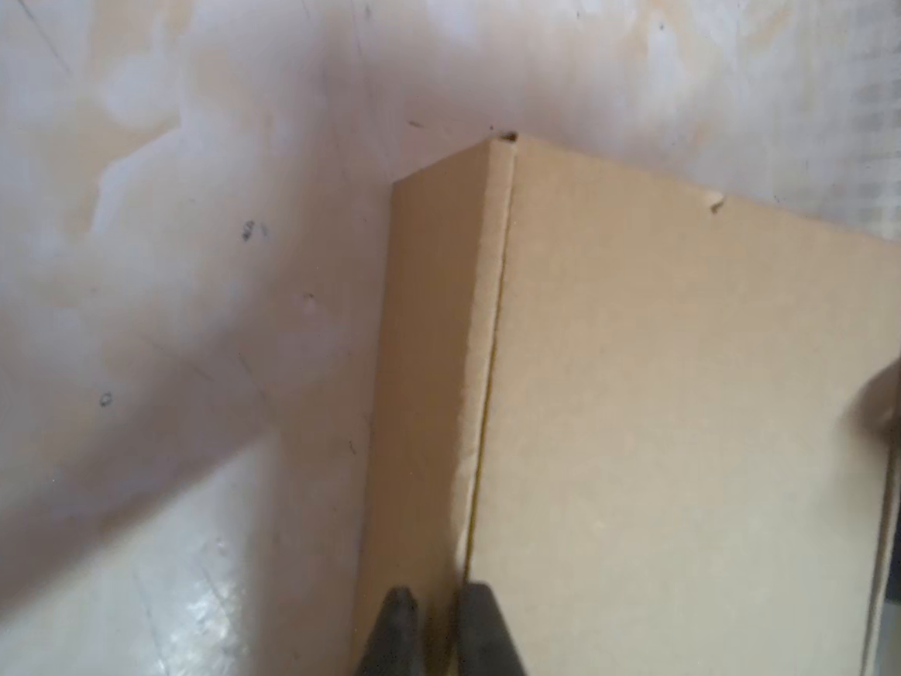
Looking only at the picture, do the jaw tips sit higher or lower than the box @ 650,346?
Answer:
lower
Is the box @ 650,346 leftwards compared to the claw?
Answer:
nope
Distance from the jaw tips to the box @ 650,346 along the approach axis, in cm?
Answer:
approximately 3.8 cm
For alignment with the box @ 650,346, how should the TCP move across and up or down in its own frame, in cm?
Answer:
4.8 cm to the right, then 3.1 cm up
